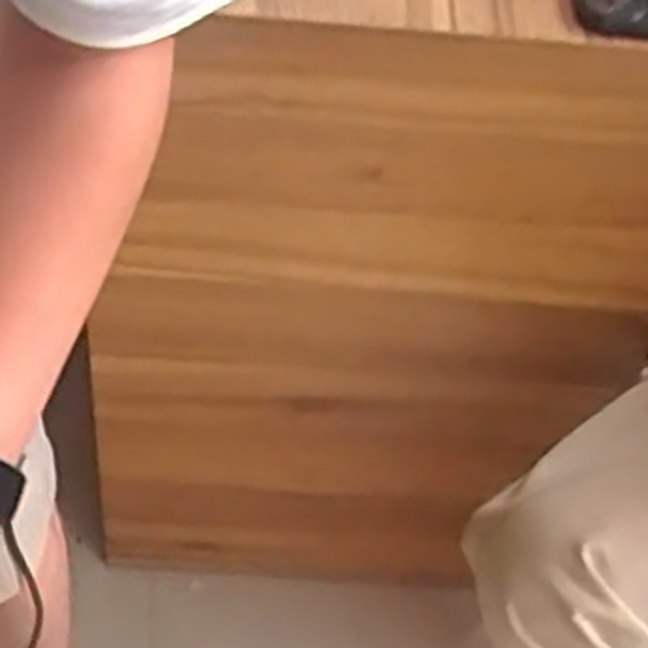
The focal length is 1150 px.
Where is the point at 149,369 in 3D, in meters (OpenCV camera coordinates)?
(-0.151, 0.039, 0.990)

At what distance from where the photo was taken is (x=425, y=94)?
0.766m

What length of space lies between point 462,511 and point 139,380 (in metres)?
0.345

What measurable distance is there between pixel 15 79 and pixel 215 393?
2.004 ft

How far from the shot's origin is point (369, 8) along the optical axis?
71.7cm

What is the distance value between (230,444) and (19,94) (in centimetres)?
68.7

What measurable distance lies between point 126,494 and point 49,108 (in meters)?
0.782

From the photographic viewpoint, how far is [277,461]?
110.1 cm

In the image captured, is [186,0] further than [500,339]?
No

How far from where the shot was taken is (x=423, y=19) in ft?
2.339

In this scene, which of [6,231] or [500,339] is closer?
[6,231]

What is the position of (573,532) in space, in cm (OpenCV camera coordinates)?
(16.3, 13.7, 75.8)

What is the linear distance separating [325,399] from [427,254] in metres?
0.199

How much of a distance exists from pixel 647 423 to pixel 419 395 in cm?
22.6

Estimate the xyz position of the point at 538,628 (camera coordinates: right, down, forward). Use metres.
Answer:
(0.142, 0.202, 0.764)

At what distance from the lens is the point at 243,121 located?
30.64 inches

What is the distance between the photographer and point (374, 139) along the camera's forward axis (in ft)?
2.588

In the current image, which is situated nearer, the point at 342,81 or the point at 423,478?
the point at 342,81

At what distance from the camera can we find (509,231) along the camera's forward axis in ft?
2.832

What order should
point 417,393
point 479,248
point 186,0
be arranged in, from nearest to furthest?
point 186,0 → point 479,248 → point 417,393

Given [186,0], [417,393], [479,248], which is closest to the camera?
[186,0]

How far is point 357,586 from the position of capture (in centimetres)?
124.9

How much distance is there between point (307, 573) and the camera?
1.250m
